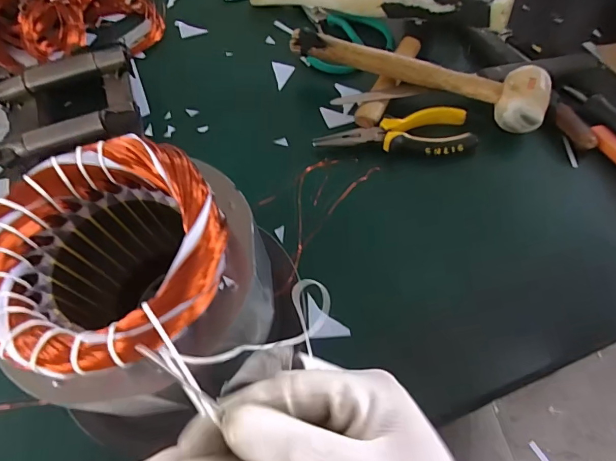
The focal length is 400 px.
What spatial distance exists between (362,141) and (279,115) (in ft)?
0.34

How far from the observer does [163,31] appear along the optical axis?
0.53 meters

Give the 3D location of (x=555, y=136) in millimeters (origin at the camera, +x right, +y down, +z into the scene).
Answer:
(248, -94, 399)

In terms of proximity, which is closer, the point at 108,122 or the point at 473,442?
the point at 108,122

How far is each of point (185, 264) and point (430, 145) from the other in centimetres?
27.8

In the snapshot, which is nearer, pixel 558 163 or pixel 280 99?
pixel 558 163

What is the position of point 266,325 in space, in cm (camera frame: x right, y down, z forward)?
(-2.9, 6.7, 27.9)

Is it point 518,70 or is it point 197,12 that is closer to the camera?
point 518,70

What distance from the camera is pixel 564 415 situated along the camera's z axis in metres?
1.00

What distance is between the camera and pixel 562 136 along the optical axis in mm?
395

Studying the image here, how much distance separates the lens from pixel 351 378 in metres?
0.18

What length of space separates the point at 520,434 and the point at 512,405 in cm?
6.6

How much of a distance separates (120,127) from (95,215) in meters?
0.18

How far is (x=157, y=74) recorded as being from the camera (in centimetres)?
49.6

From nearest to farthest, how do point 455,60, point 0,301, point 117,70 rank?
point 0,301 → point 117,70 → point 455,60

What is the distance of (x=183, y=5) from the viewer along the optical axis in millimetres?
562

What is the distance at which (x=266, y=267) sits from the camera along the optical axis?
293mm

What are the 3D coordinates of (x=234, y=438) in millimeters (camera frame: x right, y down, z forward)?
(-29, 82, 157)

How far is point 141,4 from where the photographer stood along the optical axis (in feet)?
1.86

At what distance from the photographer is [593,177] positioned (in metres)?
0.37

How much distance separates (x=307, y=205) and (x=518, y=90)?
0.23 meters

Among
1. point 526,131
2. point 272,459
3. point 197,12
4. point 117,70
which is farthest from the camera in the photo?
point 197,12

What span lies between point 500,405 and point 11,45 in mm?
1202
